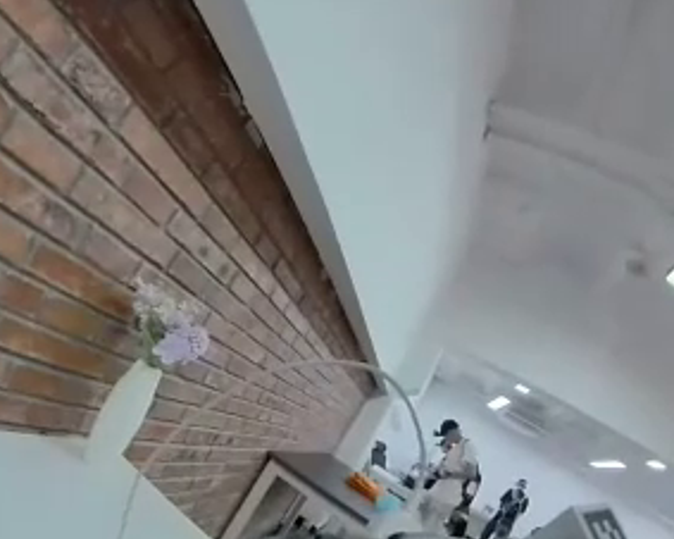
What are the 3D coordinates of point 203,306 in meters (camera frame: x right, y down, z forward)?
(-0.303, 0.077, 0.788)

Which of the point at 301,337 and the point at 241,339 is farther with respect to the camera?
the point at 301,337

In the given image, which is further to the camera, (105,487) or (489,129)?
(489,129)

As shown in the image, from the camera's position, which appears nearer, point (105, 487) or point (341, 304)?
point (105, 487)

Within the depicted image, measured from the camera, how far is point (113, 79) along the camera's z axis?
452 millimetres

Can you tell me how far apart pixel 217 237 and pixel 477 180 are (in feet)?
7.322

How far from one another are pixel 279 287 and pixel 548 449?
5.391m

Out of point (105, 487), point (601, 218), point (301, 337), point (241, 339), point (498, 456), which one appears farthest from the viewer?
point (498, 456)

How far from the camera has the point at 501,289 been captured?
3.482m

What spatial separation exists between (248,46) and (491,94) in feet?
6.015

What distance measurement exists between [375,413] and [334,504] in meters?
1.799

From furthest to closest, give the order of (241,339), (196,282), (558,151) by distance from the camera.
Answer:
1. (558,151)
2. (241,339)
3. (196,282)

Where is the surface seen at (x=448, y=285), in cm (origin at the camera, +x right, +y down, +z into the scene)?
(112.3, 13.2, 358.5)

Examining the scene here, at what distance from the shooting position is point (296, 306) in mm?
1202

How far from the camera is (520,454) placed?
4.552 meters

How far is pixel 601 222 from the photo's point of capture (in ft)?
8.245

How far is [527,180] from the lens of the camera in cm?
263.1

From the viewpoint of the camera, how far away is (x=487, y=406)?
16.233 feet

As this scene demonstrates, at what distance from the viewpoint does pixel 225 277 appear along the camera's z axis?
82.7 centimetres

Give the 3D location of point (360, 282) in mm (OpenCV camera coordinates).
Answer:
(81, 43, 1229)

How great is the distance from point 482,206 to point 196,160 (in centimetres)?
301.1

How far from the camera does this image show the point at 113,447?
1.660 feet

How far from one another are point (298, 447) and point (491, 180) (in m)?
2.479
